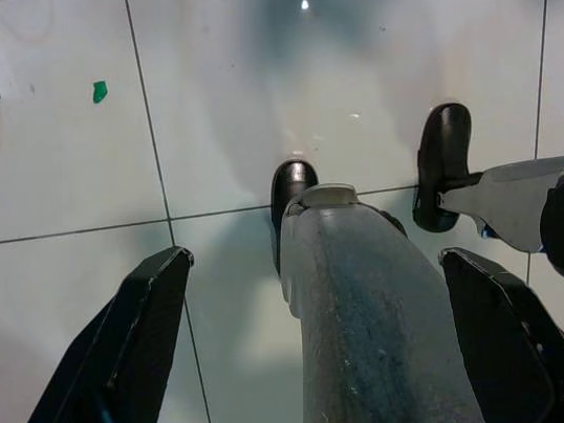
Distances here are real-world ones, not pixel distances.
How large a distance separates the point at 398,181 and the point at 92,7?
49.5 centimetres

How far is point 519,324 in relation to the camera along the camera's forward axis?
0.253 ft

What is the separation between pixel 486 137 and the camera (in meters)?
0.640

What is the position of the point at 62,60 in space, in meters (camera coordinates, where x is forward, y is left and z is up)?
(0.583, 0.300, 0.208)

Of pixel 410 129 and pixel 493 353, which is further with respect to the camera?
pixel 410 129

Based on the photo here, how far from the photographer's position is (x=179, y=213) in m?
0.645

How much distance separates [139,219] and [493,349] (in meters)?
0.616

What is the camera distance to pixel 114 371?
6.9 cm

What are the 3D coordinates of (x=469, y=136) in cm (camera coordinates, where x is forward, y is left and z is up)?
(63.0, -28.0, 11.2)

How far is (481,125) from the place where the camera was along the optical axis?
0.635 meters

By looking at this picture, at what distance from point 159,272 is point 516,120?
2.249 ft

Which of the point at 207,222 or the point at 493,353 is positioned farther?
the point at 207,222

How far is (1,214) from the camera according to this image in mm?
629

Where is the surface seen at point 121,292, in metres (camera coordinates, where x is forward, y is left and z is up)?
(0.084, 0.031, -0.016)

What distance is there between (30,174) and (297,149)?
1.271ft

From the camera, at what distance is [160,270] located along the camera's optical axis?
9.2 cm

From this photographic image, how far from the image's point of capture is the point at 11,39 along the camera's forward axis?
1.876 feet

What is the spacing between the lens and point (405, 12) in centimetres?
59.2

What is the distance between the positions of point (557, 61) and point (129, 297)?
0.742 m

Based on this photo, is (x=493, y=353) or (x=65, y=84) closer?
(x=493, y=353)

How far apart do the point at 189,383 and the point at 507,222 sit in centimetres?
56.3
